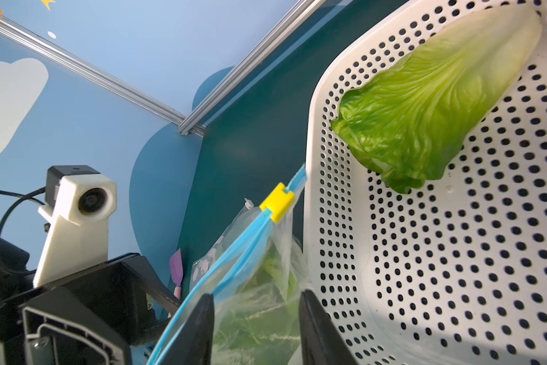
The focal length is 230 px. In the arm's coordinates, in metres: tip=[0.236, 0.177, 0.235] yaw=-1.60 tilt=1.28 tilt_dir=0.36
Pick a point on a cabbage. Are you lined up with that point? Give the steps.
Cabbage: at (404, 122)
Spot straight below the gripper: (446, 337)
Offset right in the image ≈ 0.058 m (as if seen from straight overhead; perspective puts the point's pixel left of the landing spot)
Offset up in the image ≈ 0.143 m
Image right, in the arm's axes = (cos(yaw), sin(yaw)) = (cos(-1.60), sin(-1.60)) = (-0.029, -1.000)
Image up, in the arm's axes = (-sin(yaw), cos(yaw)) = (1.000, -0.029)
Move = offset right × image right + offset up × image up = 0.058 × (-0.029, -1.000) + 0.143 × (1.000, -0.029) = (0.141, -0.062) m
Target = tip + move = (0.236, 0.177) + (0.141, -0.062) = (0.377, 0.115) m
Length of the move = √(0.141² + (-0.062)²) = 0.154 m
Lined up (within 0.02 m)? 0.154 ≥ 0.02, so no
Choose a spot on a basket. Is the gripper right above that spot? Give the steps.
Basket: at (443, 271)
Spot straight below the gripper: (446, 337)
Offset right in the image ≈ 0.019 m
Offset up in the image ≈ 0.050 m
Image right, in the arm's axes = (cos(yaw), sin(yaw)) = (cos(-1.60), sin(-1.60)) = (-0.029, -1.000)
Image up, in the arm's axes = (-sin(yaw), cos(yaw)) = (1.000, -0.029)
Move = offset right × image right + offset up × image up = 0.019 × (-0.029, -1.000) + 0.050 × (1.000, -0.029) = (0.049, -0.020) m
Target = tip + move = (0.236, 0.177) + (0.049, -0.020) = (0.285, 0.157) m
Length of the move = √(0.049² + (-0.020)²) = 0.053 m
Lined up (within 0.02 m)? 0.053 ≥ 0.02, so no
